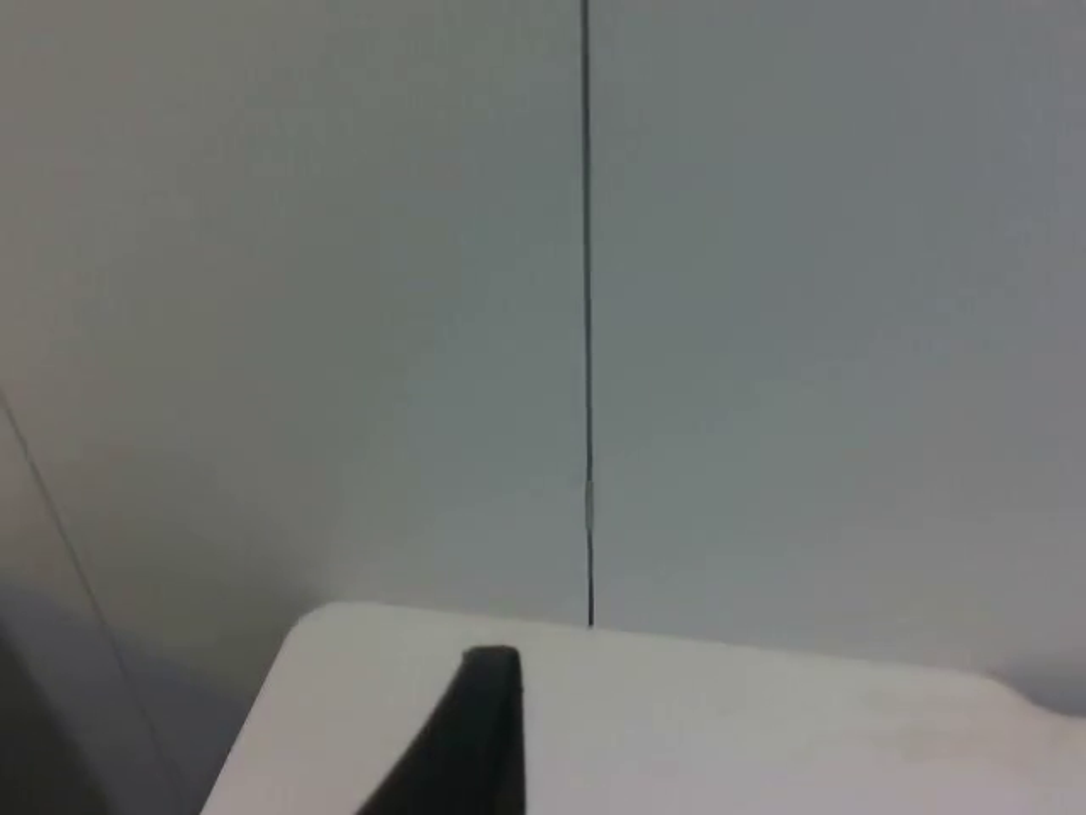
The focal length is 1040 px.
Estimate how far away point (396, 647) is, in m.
0.75
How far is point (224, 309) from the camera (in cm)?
62.2
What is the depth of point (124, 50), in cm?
52.4
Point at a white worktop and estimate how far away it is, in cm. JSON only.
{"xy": [766, 724], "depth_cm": 69.1}
